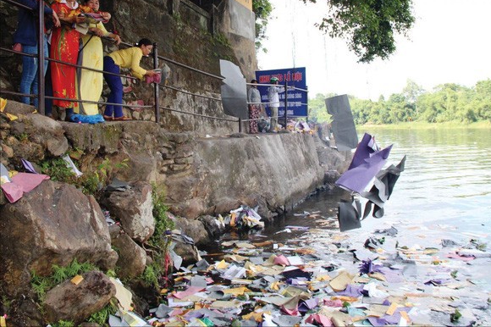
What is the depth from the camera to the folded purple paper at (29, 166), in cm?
285.5
